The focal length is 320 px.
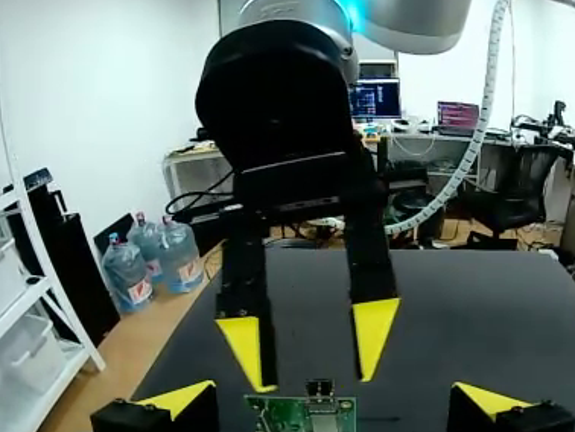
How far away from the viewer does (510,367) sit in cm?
28.6

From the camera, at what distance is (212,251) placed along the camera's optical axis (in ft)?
8.155

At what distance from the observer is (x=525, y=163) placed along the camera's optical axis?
1.412m

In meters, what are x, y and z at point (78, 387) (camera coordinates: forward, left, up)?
(1.221, 1.127, -0.800)

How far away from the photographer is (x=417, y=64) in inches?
96.46

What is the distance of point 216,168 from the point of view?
3320 mm

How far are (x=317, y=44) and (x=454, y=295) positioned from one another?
44.6cm

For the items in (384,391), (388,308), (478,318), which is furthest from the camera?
(478,318)

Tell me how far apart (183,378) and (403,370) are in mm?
280

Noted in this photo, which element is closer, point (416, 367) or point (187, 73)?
point (416, 367)

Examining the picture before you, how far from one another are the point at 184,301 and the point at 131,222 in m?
0.909

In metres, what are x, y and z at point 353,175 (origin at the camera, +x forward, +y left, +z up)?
(0.165, -0.034, 0.022)

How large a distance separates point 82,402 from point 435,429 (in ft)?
5.263

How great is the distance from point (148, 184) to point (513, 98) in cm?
322.4

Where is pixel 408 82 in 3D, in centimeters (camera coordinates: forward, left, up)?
(253.7, -101.5, 122.4)

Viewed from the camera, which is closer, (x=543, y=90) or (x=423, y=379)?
(x=423, y=379)

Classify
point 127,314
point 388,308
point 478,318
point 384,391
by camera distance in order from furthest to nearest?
point 127,314
point 478,318
point 384,391
point 388,308

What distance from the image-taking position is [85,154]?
1.886 metres

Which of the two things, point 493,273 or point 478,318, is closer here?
point 478,318

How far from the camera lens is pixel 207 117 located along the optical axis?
0.138m

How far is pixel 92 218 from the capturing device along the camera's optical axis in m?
1.960

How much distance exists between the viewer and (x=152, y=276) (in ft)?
6.472

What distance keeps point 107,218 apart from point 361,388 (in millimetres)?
2286
